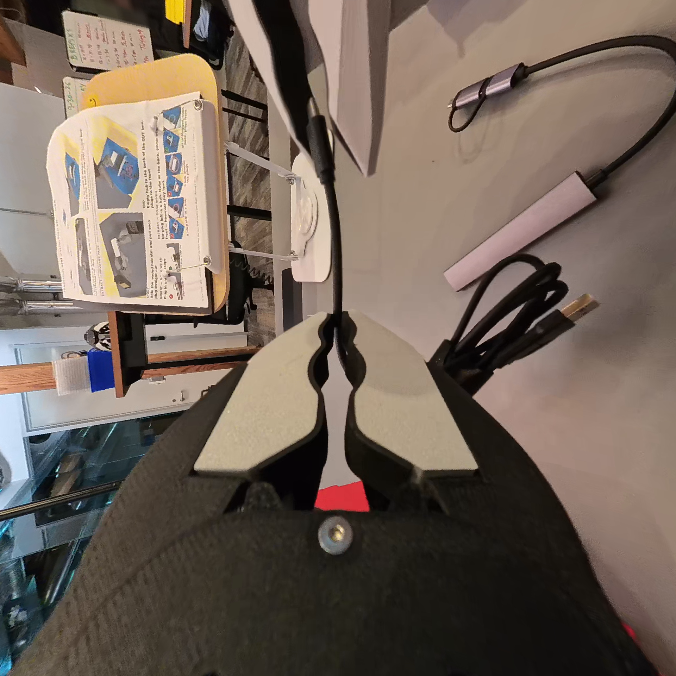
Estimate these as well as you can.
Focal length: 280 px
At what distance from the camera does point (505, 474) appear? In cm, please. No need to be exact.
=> About 6 cm
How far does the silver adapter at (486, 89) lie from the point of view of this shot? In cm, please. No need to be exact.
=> About 21 cm
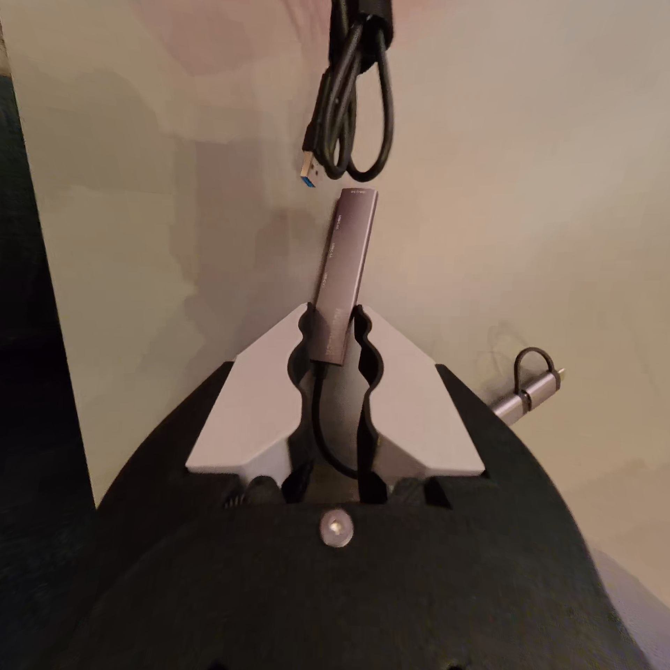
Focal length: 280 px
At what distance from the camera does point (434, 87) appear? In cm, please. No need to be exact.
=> About 20 cm
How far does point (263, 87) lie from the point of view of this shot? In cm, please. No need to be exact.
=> About 18 cm
